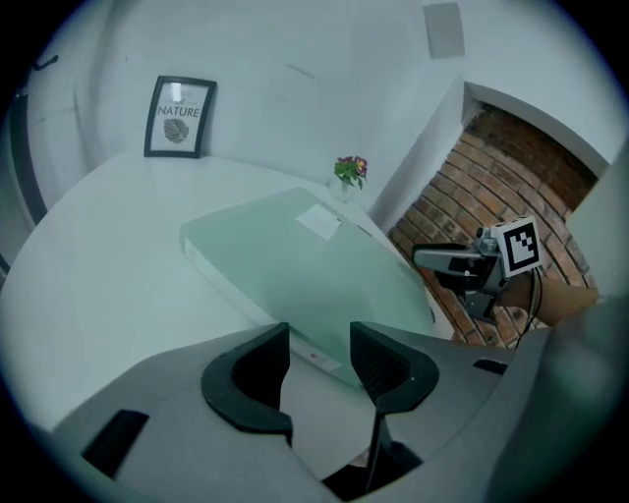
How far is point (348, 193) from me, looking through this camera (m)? around 0.461 m
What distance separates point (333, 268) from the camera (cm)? around 16.8 cm
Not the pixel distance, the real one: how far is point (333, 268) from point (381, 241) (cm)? around 29.8 cm
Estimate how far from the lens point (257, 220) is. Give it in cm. around 16.9 cm
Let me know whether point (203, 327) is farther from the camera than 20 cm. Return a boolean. false
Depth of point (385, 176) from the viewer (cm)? around 47.6 cm
